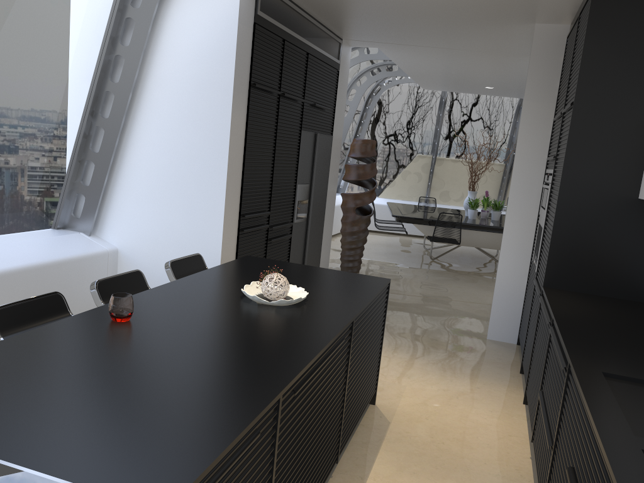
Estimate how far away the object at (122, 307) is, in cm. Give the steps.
Edges: (121, 292), (121, 322)
Real size ≈ 12.0 cm
Apparent size = 322 - 292 = 30 px
Focal length ≈ 560 px
Distance = focal length × real size / apparent size = 560 × 12.0 / 30 = 224.0 cm
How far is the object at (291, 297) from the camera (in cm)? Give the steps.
Edges: (241, 289), (306, 296)
Real size ≈ 33.2 cm
Apparent size = √((306 - 241)² + (296 - 289)²) = 65 px
Distance = focal length × real size / apparent size = 560 × 33.2 / 65 = 286.0 cm
